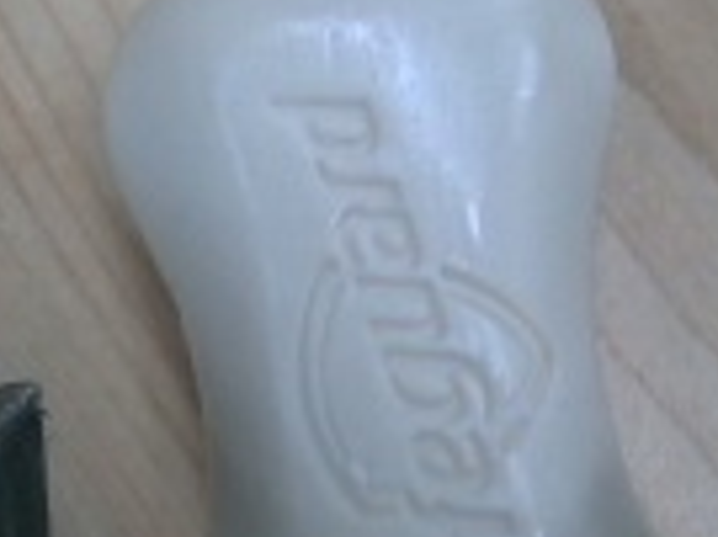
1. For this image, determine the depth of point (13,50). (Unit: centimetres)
13.8 cm
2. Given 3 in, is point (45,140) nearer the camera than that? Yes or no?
no
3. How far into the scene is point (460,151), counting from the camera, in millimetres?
106 mm
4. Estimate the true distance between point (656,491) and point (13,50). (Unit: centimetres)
9.1 cm
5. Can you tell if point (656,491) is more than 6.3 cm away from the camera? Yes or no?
yes
